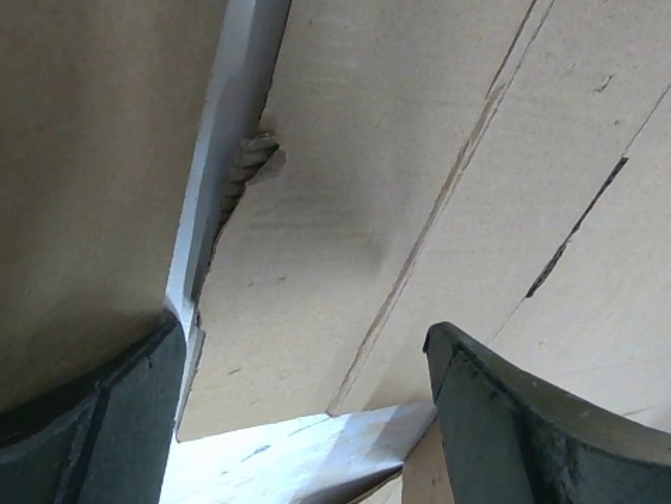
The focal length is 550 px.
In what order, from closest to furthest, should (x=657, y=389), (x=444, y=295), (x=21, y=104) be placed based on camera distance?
1. (x=21, y=104)
2. (x=444, y=295)
3. (x=657, y=389)

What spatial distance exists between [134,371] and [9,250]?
0.107ft

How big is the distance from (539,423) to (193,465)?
0.503 ft

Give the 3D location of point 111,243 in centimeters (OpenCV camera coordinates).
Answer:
(-4.7, -0.2, 11.2)

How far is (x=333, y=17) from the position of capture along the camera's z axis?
108 millimetres

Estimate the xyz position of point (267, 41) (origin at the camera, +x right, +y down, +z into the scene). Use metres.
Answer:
(-0.013, -0.041, 0.107)

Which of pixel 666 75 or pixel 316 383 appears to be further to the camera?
pixel 316 383

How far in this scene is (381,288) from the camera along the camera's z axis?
171mm

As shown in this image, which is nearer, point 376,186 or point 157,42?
point 157,42

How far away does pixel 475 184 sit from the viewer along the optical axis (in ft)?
0.51

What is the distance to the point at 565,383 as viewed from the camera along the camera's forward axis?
11.04 inches

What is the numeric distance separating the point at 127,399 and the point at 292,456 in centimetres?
13.6

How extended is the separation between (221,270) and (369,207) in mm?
42

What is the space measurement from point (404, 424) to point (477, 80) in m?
0.16

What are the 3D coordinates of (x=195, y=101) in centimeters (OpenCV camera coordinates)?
(-2.7, -2.9, 10.7)

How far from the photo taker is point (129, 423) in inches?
4.07

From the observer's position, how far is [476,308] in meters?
0.20

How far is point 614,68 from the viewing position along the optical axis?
0.15m

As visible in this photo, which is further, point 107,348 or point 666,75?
point 666,75

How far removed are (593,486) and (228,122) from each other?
0.09 metres

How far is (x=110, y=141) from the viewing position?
97 mm

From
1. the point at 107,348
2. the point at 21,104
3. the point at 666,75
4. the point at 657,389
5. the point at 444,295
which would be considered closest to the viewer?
the point at 21,104

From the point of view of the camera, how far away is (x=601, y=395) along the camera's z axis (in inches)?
12.33
